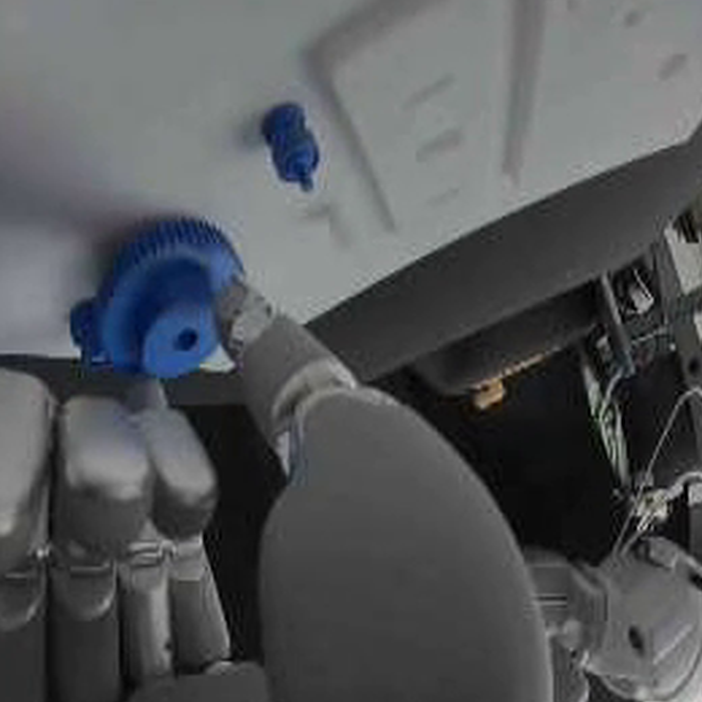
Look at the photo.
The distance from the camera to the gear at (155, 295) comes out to 112 mm.
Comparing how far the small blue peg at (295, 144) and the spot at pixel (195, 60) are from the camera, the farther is the small blue peg at (295, 144).
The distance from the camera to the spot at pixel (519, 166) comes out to 175 mm.
